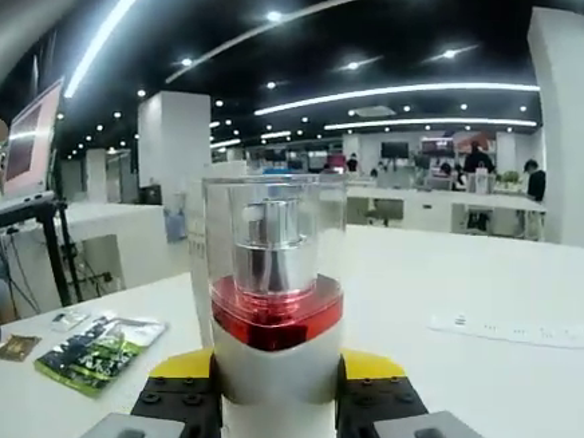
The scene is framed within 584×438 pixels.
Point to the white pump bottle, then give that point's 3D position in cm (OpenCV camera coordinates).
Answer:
(276,316), at (-0.4, 2.9, 8.0)

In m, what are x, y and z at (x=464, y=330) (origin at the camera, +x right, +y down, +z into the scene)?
(0.213, 0.133, 0.282)

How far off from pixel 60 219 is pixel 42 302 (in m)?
0.559

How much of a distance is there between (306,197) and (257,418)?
8.3cm

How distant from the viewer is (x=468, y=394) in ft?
0.584

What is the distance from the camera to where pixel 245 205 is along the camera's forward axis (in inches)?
3.14

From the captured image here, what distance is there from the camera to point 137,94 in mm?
4154

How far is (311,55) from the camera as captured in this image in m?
3.532

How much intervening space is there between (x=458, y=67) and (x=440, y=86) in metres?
0.604

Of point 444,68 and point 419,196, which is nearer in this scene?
point 419,196

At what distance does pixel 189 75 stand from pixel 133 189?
2.339 m

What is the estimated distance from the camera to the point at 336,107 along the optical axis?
4.967 metres

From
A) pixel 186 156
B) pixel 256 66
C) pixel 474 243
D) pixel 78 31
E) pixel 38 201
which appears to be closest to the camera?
pixel 38 201

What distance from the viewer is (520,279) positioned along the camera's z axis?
0.398 meters

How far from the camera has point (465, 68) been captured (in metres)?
3.153

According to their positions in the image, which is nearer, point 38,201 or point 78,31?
point 38,201

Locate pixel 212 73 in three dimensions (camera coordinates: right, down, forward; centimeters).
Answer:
(-126.2, -238.4, 404.1)

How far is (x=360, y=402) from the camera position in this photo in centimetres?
7.1
